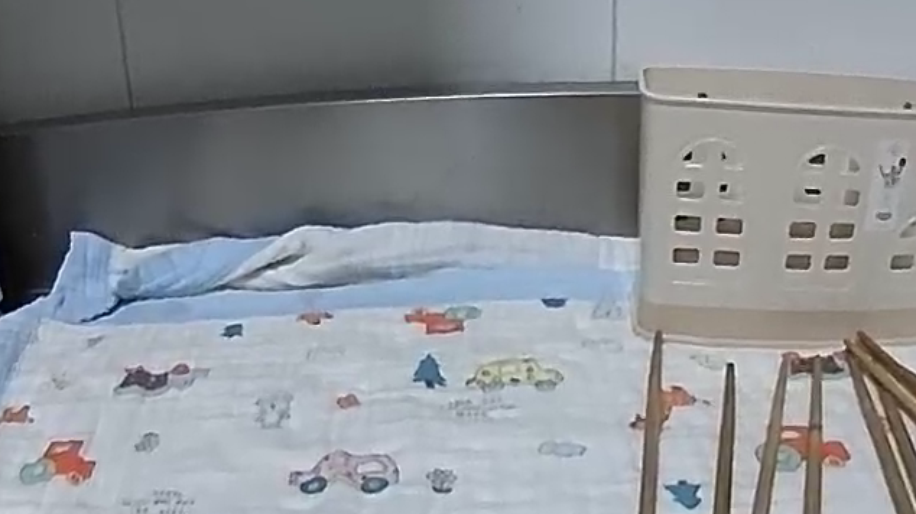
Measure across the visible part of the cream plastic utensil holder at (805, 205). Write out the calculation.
Real size: about 15.6 cm
Opposite edges: (807, 344), (814, 73)
Apparent size = sqrt((814 - 807)^2 + (344 - 73)^2) = 271 px
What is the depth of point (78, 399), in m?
0.439
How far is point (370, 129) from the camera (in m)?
0.543
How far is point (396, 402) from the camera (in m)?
0.449
